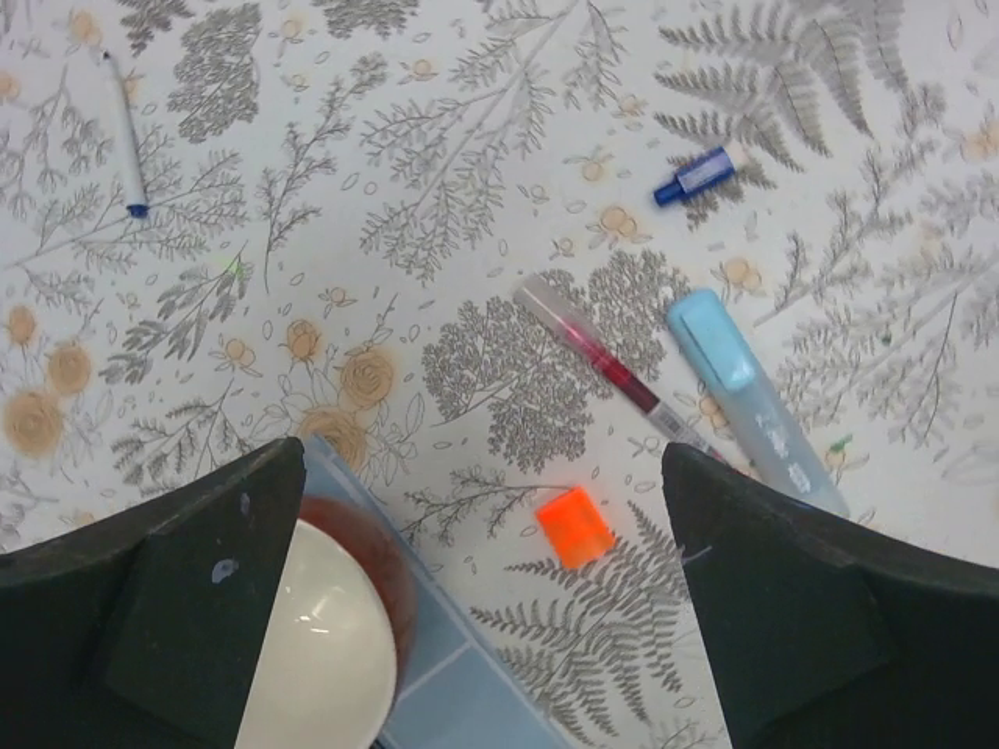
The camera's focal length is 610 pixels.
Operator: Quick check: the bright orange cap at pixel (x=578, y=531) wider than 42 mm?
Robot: no
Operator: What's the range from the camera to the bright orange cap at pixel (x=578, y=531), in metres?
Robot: From where the picture was taken, the bright orange cap at pixel (x=578, y=531) is about 0.281 m away.
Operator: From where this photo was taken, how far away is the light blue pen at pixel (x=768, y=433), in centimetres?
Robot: The depth of the light blue pen at pixel (x=768, y=433) is 26.1 cm.
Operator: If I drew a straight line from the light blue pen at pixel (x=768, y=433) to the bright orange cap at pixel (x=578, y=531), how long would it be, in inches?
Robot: The distance of the light blue pen at pixel (x=768, y=433) from the bright orange cap at pixel (x=578, y=531) is about 3.7 in.
